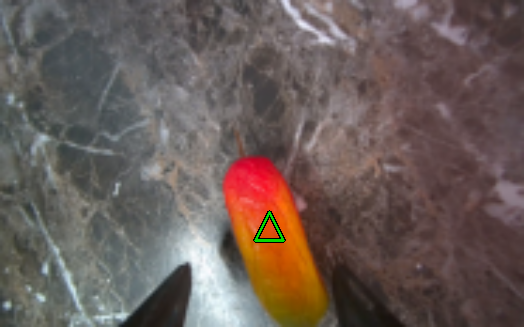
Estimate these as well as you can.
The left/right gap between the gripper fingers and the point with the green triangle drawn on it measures 0.5 cm to the right.
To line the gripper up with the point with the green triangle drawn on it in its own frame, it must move 2.9 cm up.
